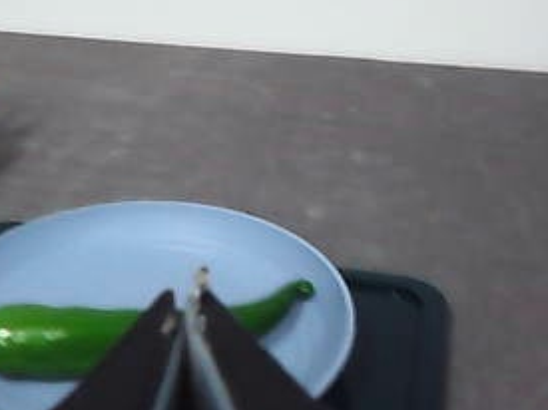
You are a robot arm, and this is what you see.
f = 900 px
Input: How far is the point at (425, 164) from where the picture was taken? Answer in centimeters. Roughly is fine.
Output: 60 cm
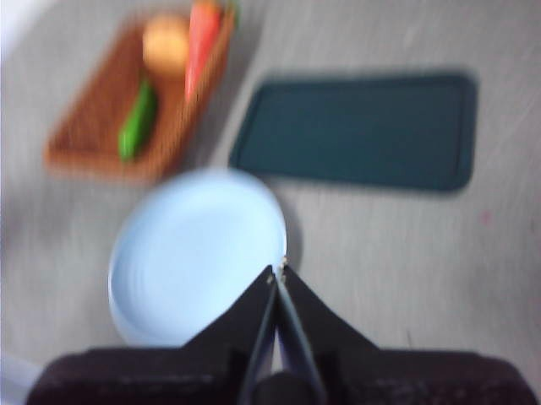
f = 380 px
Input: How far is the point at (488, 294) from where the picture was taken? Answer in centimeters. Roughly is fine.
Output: 32 cm
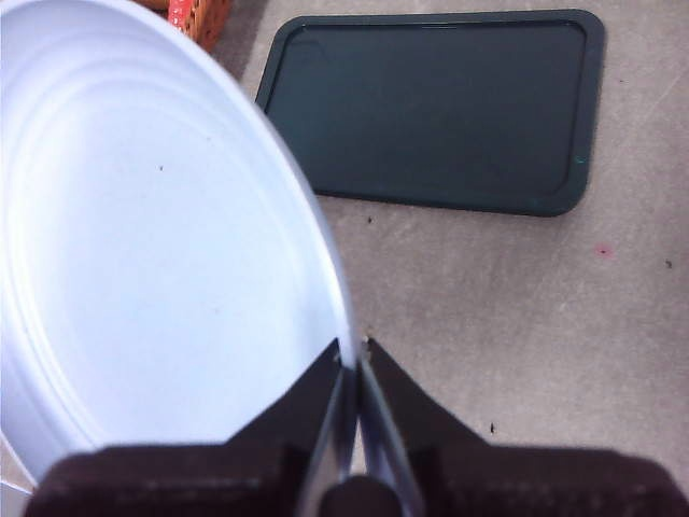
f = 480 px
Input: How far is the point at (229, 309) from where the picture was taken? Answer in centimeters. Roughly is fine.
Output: 16 cm
